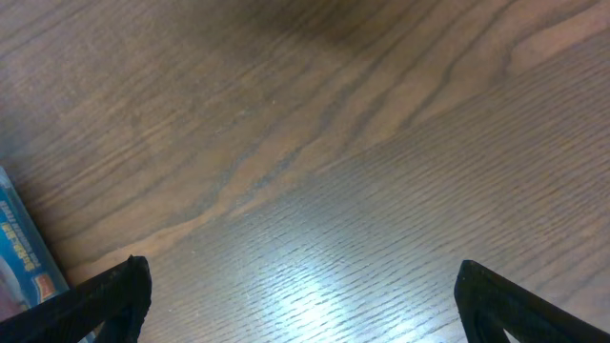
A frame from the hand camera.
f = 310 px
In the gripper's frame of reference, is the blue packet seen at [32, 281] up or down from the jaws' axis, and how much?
You'd move 10.6 cm down.

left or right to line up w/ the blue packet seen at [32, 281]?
Going by the photo, left.

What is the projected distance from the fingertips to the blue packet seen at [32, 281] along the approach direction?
The blue packet seen at [32, 281]: 10.7 cm.

